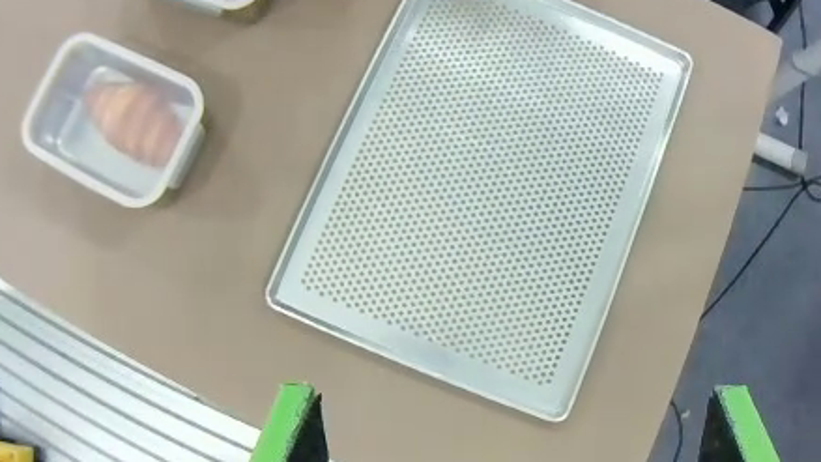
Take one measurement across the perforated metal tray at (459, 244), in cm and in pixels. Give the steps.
Actual span ≈ 30.3 cm
Opposite edges: (343, 123), (628, 241)
Span in pixels = √((628 - 343)² + (241 - 123)²) = 308 px
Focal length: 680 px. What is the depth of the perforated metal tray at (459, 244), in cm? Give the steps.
Depth = focal length · actual span / span in pixels = 680 · 30.3 / 308 = 66.9 cm
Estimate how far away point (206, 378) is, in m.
0.59
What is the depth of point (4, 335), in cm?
69.3
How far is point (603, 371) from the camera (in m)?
0.64
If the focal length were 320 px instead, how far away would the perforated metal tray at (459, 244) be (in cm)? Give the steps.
Depth = focal length · actual span / span in pixels = 320 · 30.3 / 308 = 31.5 cm
